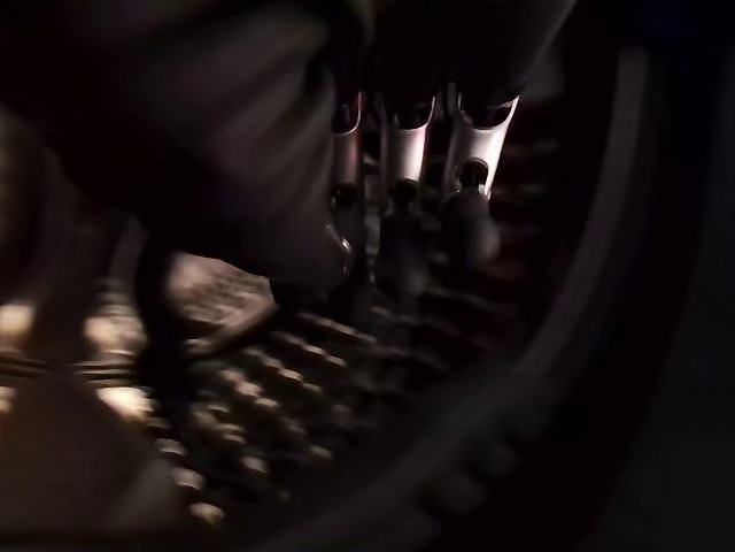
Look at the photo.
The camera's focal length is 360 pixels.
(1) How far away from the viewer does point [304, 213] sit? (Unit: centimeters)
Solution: 8
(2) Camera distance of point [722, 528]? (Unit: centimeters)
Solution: 9
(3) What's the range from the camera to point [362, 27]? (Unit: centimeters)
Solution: 6
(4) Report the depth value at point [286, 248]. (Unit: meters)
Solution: 0.08
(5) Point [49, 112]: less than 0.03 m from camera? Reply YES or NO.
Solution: NO
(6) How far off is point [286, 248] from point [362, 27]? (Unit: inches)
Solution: 2
